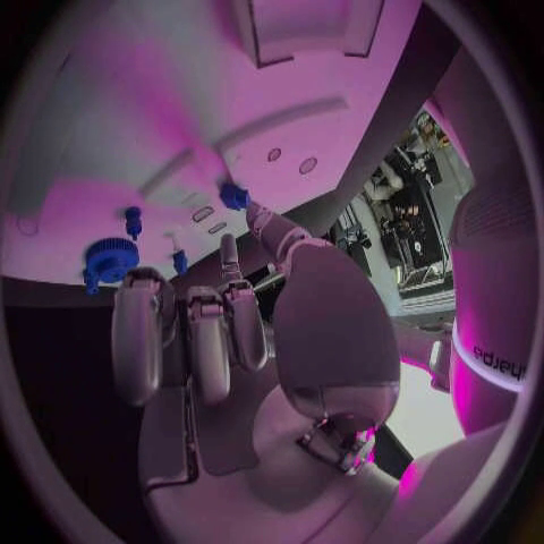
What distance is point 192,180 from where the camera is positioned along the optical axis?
10.4 centimetres

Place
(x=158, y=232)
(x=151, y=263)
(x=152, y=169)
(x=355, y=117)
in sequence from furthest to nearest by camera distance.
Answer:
(x=151, y=263) > (x=158, y=232) > (x=355, y=117) > (x=152, y=169)

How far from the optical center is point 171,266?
0.224 meters

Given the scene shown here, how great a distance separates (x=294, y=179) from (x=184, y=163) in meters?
0.122

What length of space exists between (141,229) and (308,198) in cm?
23.4

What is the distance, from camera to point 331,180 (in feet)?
0.695

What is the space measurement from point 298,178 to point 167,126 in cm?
14.4

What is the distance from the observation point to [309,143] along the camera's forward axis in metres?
0.120

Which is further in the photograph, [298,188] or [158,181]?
[298,188]

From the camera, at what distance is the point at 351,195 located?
12.63 inches

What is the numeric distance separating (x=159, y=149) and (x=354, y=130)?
0.601 feet

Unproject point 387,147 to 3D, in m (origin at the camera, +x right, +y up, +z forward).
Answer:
(0.202, 0.167, 0.181)

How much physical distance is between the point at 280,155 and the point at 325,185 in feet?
0.424

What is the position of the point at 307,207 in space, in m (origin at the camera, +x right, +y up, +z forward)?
(0.078, 0.099, 0.286)

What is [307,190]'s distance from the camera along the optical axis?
211 millimetres

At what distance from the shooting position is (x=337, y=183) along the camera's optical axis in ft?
0.754

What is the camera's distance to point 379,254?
83.13 inches

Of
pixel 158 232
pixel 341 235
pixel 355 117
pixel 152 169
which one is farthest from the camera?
pixel 341 235

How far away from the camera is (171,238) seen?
163mm

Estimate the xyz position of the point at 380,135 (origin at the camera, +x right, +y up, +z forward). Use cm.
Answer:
(15.7, 15.2, 14.8)

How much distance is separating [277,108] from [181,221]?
0.120 m

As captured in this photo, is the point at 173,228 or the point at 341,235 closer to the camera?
the point at 173,228

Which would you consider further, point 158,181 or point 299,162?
point 299,162
